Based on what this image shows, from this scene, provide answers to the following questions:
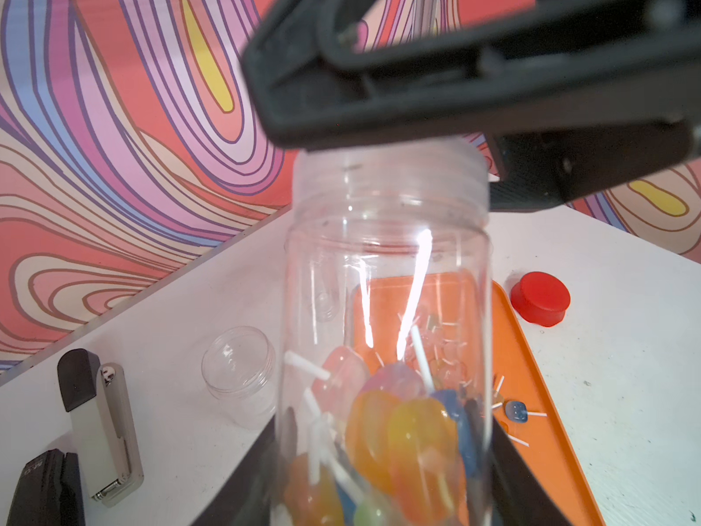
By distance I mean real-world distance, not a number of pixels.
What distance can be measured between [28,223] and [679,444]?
2.485ft

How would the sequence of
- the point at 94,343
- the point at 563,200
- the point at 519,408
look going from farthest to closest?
the point at 94,343 > the point at 519,408 > the point at 563,200

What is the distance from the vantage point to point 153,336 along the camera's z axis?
0.41m

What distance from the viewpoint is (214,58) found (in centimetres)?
41.5

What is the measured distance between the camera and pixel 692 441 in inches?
11.71

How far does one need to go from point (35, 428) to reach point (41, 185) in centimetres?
25.3

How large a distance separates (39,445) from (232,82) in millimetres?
472

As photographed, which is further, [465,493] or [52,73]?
[52,73]

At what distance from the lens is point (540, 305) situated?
1.249 feet

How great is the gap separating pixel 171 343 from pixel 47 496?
0.541 ft

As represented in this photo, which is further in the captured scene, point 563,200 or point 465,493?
point 563,200

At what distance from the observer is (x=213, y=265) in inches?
19.48

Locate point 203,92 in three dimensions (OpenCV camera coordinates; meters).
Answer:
(-0.206, -0.226, 0.425)

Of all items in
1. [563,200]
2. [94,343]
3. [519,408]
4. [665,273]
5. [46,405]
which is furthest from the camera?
[665,273]

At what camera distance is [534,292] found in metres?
0.39

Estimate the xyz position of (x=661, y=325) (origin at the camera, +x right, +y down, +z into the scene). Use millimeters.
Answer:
(425, 79, 383)

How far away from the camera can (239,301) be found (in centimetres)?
44.6

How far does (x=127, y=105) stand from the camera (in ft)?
1.23

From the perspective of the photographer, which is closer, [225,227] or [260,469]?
[260,469]

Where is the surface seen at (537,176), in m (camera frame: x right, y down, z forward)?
(0.070, -0.031, 0.107)

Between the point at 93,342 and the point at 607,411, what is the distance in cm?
64.1

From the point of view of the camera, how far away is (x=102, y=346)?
0.41m

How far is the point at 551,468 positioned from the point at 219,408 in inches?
14.11
